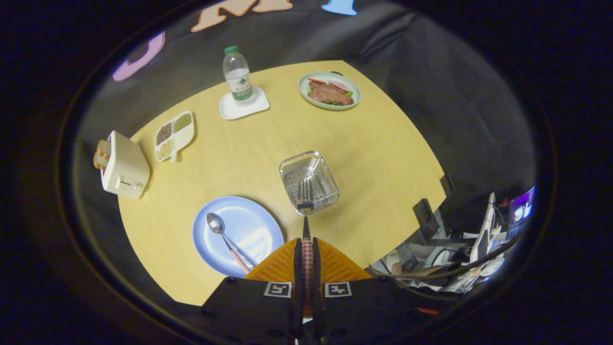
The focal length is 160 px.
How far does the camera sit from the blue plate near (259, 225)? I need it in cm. 28.9 cm
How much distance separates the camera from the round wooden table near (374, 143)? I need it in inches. 15.3 in
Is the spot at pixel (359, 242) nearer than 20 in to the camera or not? yes
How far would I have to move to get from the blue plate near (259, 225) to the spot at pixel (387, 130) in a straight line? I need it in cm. 45.1 cm
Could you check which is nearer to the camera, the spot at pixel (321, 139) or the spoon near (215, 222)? the spoon near (215, 222)
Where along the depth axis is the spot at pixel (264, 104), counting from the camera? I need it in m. 0.385 m
